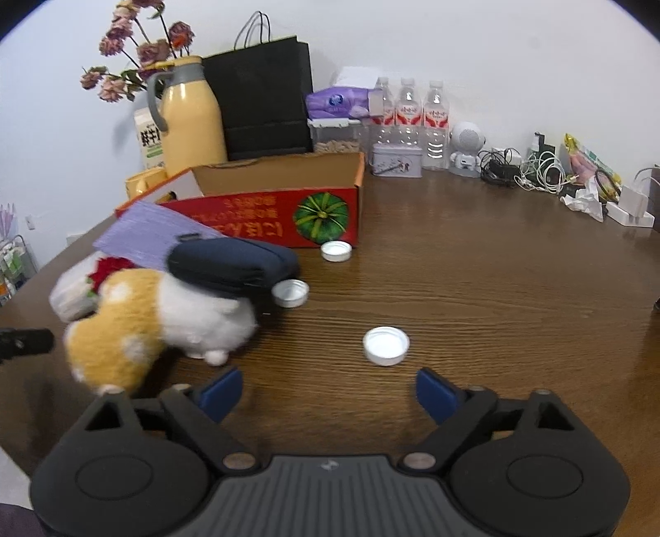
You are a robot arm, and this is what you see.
**Grasp planning: width of the white bottle cap at <386, 343>?**
1.2 inches, roughly.

**How do the yellow-and-white plush toy at <147, 312> and the purple cloth at <145, 234> compare, which is closer to the camera?**
That's the yellow-and-white plush toy.

**So how far is the purple cloth at <145, 234> from the white bottle cap at <386, 343>?**
Straight line: 10.7 inches.

